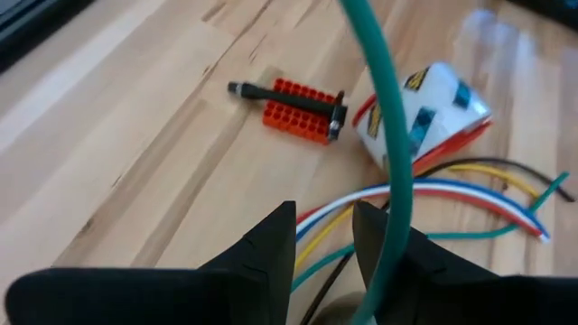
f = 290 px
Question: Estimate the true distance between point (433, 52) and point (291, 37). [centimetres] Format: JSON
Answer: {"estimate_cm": 16.6}

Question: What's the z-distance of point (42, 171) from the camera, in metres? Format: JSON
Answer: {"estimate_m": 0.217}

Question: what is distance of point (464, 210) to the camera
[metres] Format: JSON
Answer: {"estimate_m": 0.256}

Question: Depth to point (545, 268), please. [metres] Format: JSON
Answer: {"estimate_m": 0.246}

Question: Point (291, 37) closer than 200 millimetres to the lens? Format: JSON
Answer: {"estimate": false}

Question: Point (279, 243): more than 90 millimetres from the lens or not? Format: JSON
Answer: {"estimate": false}

